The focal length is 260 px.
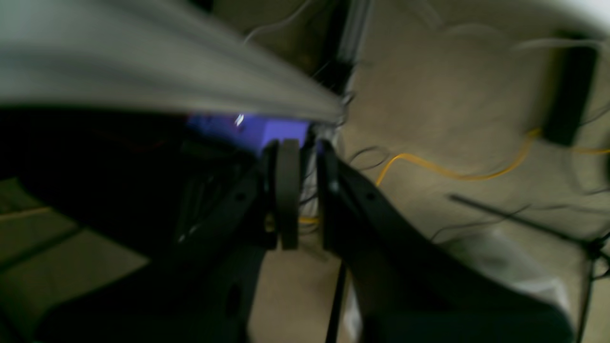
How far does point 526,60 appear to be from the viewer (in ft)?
2.26

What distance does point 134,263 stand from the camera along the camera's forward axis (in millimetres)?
1216

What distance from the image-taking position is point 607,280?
29.62 inches

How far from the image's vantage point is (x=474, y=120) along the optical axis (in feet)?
2.46

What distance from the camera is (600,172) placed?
70.2cm

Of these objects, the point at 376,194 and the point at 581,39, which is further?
the point at 581,39

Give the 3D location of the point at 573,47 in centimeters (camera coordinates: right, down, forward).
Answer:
(68.8, -32.0, 65.8)

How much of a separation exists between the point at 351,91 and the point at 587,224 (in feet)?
2.56

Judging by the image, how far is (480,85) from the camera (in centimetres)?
72.7

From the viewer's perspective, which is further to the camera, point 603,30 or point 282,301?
point 282,301

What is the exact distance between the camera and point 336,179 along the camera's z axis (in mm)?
90

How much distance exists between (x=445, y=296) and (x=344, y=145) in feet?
2.68

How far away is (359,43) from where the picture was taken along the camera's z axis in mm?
737

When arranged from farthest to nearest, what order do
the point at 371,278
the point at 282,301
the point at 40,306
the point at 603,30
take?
the point at 40,306 → the point at 282,301 → the point at 603,30 → the point at 371,278

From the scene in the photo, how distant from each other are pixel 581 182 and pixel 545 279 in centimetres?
33.4

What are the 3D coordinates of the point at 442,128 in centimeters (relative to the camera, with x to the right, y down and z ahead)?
(40.6, -12.9, 77.3)

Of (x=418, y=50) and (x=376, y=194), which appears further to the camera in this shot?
(x=418, y=50)

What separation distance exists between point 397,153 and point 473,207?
0.28 metres

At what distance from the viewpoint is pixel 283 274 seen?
100.8 cm

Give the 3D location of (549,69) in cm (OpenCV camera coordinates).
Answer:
(64.4, -27.0, 68.0)

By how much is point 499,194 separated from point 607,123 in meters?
0.31

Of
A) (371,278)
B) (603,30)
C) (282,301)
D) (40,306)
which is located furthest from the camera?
(40,306)

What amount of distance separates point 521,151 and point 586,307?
1.753 ft
